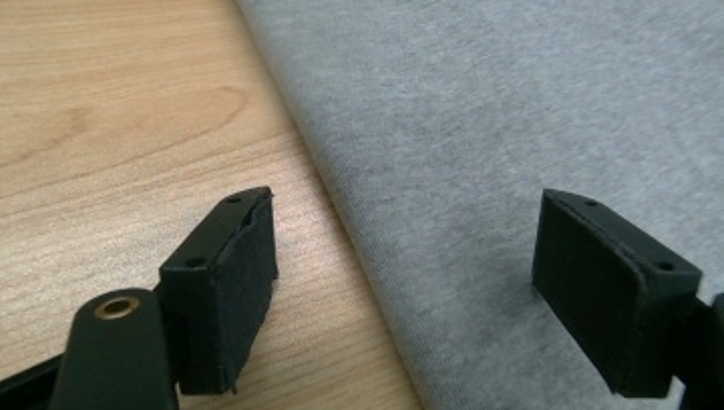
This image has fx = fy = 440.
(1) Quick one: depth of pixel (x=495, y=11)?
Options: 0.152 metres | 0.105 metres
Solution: 0.152 metres
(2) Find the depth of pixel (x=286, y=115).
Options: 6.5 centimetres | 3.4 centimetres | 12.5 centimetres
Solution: 12.5 centimetres
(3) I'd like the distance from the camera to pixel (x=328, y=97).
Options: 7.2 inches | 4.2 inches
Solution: 4.2 inches
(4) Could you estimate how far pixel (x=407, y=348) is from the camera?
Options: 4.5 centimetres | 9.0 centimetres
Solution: 9.0 centimetres
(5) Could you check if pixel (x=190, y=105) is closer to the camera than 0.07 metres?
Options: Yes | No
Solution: No
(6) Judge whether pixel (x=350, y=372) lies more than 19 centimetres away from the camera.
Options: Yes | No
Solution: No
